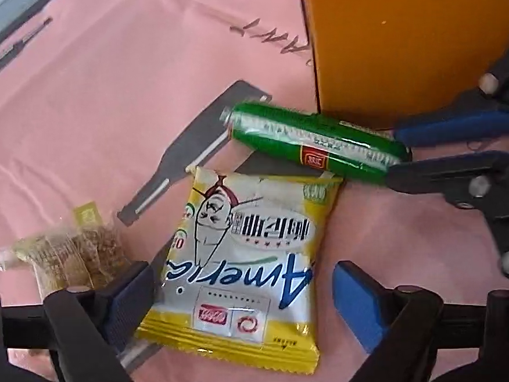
[INFO] the crinkly yellow foil packet width, estimated: 53 mm
